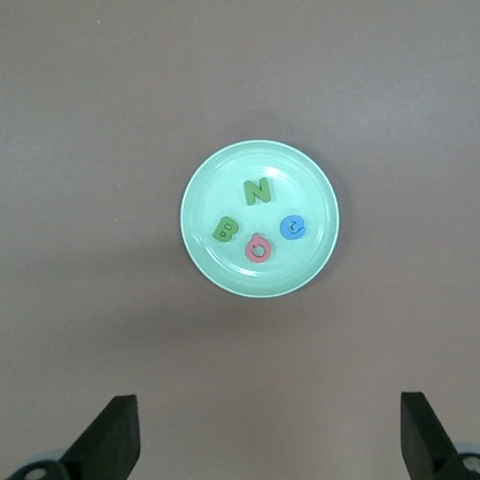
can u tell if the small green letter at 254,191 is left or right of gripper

Looks like left.

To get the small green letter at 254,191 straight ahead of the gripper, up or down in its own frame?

It's up in the gripper's frame.

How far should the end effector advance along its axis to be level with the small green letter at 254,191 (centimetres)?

41.6 cm more.

